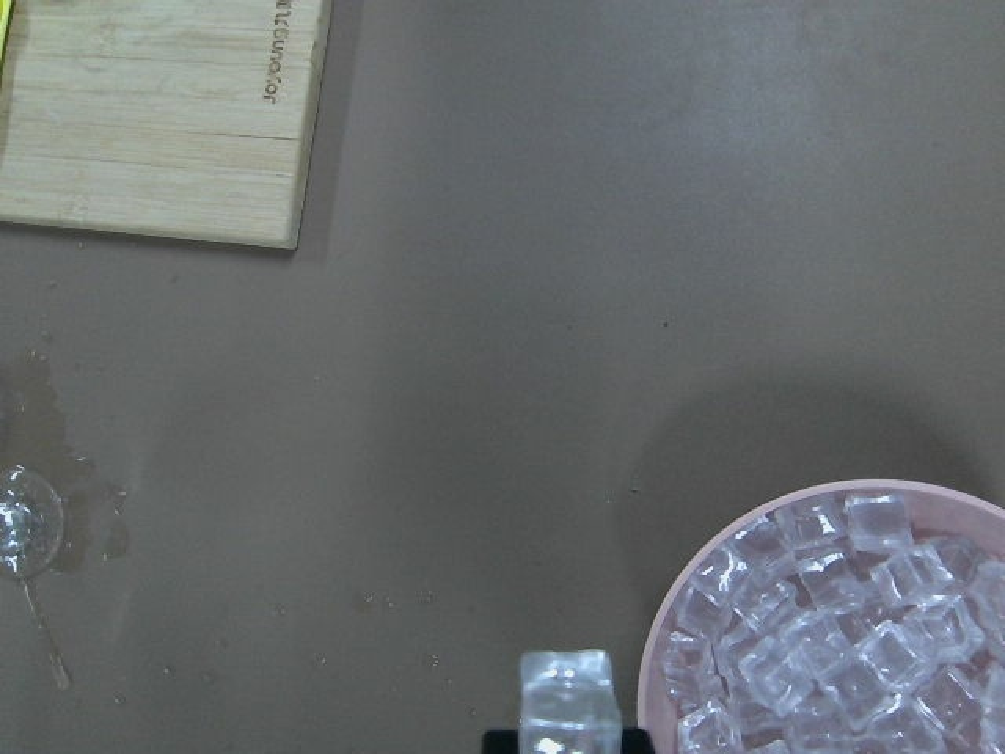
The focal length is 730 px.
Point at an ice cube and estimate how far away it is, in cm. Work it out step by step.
Position in the image: (707, 729)
Edge pixels: (679, 726), (735, 726)
Apparent size = 735 - 679 = 56 px
Physical size ≈ 2.6 cm
Depth = focal length × physical size / apparent size = 730 × 2.6 / 56 = 33.9 cm
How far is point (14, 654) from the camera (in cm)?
46.7
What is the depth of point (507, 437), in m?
0.423
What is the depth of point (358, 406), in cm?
43.9
